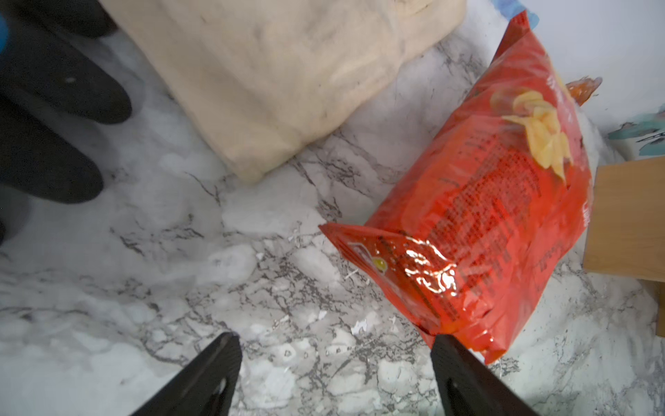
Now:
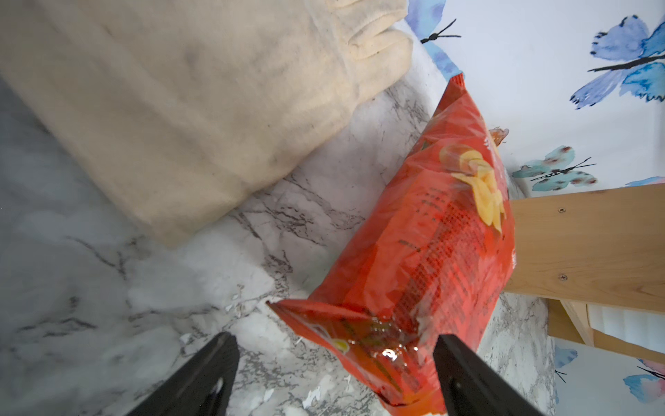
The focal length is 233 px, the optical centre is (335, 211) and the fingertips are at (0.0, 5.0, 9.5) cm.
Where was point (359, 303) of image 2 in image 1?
[396, 227]
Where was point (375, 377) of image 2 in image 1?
[413, 299]
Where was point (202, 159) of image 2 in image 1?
[268, 115]
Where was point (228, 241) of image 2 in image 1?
[288, 185]
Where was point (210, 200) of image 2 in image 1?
[274, 147]
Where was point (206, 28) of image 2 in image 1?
[269, 6]
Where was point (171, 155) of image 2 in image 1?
[247, 112]
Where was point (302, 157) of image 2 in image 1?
[349, 113]
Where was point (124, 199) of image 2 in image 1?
[218, 143]
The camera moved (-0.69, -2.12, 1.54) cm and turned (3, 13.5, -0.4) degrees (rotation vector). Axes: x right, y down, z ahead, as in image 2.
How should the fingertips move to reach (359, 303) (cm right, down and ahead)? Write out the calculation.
In image 1: (396, 227)
Lens distortion: small
With the camera's turn undone = (396, 227) rotated by (-3, -13.5, 0.4) degrees = (340, 239)
Disparity in y = 239 - 303 = -64 px
Pixels from centre = 239 - 211 = 28 px
Depth = (focal length * move down - pixels from centre * move ahead) / disparity = (233 * (-2.12) - 28 * 1.54) / (-64) = (-493.96 - 43.12) / (-64) = -537.08 / (-64) = 8.4 cm
Right of the camera ~ 0.9 cm
Down from the camera ~ 3.1 cm
From the fingertips = (right, down, depth) - fingertips = (0.9, 3.1, 8.4) - (0.0, 5.0, 9.5) = (0.9, -1.9, -1.1) cm
Would closing now pinch that exact spot? no
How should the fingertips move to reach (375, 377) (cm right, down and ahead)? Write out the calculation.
In image 1: (413, 299)
Lens distortion: small
With the camera's turn undone = (413, 299) rotated by (-3, -13.5, 0.4) degrees = (356, 309)
Disparity in y = 309 - 377 = -68 px
Pixels from centre = 309 - 211 = 98 px
Depth = (focal length * move down - pixels from centre * move ahead) / disparity = (233 * (-2.12) - 98 * 1.54) / (-68) = (-493.96 - 150.92) / (-68) = -644.88 / (-68) = 9.5 cm
Right of the camera ~ 1.6 cm
Down from the camera ~ 6.3 cm
From the fingertips = (right, down, depth) - fingertips = (1.6, 6.3, 9.5) - (0.0, 5.0, 9.5) = (1.6, 1.3, 0.0) cm
Would closing now pinch that exact spot? maybe
